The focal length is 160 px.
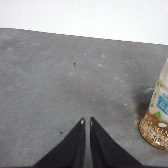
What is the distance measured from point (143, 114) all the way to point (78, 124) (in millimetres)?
239

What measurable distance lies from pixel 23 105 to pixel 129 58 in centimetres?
38.4

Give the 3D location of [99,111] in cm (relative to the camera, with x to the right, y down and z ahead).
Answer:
(3.0, 5.4, 30.8)

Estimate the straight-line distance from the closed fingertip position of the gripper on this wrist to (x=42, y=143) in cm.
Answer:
14.5

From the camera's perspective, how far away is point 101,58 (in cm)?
52.1

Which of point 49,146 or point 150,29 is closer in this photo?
point 49,146

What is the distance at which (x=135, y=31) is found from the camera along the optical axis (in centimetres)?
67.8

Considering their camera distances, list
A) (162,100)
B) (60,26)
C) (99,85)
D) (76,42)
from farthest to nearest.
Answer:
(60,26)
(76,42)
(99,85)
(162,100)

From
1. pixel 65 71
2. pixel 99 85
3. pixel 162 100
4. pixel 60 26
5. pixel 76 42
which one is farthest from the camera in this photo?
pixel 60 26

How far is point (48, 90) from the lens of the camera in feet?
1.141

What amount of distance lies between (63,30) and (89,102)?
452 mm

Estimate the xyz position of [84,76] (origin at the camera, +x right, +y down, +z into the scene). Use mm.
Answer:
(2, -19, 411)

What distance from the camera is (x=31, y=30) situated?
679mm

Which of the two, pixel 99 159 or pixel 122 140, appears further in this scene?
pixel 122 140

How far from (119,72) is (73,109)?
8.10 inches

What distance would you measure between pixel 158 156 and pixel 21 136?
208 millimetres

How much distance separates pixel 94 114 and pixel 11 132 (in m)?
0.141

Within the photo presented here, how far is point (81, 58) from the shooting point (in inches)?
19.92

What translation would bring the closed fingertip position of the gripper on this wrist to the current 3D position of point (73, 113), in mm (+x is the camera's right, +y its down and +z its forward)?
(-23, 26, 173)

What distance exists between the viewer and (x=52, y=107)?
0.304 m

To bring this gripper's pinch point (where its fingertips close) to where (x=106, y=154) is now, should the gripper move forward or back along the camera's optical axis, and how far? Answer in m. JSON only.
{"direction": "back", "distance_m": 0.050}

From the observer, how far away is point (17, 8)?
0.631 m

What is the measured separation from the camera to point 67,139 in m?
0.088

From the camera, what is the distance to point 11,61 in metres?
0.443

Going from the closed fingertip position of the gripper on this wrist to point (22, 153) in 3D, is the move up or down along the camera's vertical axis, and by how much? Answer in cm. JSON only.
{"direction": "down", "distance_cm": 6.6}

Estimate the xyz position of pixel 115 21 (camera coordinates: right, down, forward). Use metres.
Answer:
(0.132, -0.256, 0.655)
